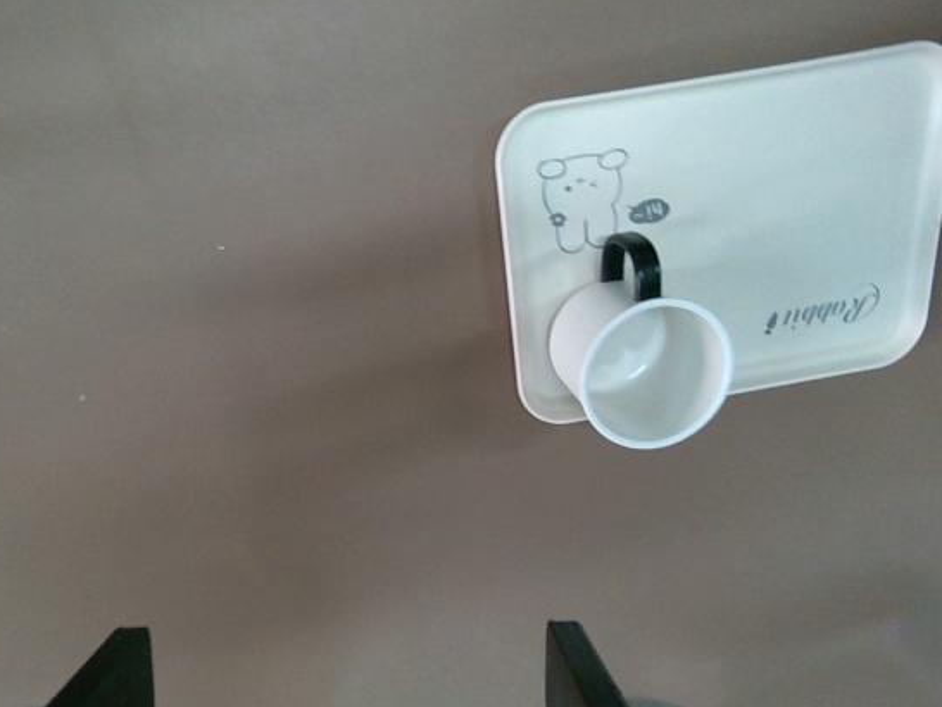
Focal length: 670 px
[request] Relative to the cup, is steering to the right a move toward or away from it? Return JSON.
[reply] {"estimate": "toward"}
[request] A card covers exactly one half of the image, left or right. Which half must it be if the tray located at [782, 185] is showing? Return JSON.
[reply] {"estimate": "left"}
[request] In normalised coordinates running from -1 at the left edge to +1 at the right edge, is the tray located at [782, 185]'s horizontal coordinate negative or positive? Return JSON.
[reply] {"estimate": "positive"}
